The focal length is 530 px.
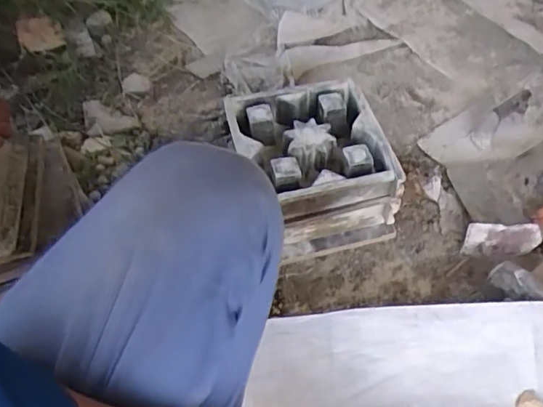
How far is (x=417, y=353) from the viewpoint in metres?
0.73

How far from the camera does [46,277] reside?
1.236 feet

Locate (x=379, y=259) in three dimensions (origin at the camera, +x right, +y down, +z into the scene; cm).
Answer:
(17.4, 9.1, 84.9)

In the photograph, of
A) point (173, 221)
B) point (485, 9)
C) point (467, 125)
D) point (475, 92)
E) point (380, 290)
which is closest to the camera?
point (173, 221)

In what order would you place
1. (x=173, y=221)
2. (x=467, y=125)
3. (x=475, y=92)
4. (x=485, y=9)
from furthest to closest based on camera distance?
(x=485, y=9), (x=475, y=92), (x=467, y=125), (x=173, y=221)

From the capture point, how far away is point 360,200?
2.616ft

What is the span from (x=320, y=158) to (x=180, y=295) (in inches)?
19.16

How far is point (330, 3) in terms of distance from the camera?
1.28 m

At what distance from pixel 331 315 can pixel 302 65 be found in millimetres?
604

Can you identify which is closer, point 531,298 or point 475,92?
point 531,298

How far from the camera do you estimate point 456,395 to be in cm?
71.6

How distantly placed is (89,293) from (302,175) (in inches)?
18.29

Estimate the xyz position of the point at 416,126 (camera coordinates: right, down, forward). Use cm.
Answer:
(28.1, -15.0, 101.9)

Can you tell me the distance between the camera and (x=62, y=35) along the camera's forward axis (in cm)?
107.9

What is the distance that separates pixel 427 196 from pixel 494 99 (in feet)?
1.10

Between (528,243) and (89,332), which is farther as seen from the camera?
(528,243)

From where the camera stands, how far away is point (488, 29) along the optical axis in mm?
1240

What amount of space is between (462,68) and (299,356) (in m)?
0.80

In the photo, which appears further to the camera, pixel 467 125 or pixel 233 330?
pixel 467 125

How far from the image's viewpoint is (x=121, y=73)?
3.593 ft

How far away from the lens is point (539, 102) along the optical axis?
3.576 feet

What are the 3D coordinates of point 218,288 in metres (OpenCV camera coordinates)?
(-0.036, 0.059, 0.369)

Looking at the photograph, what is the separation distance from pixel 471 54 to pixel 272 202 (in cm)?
97.8
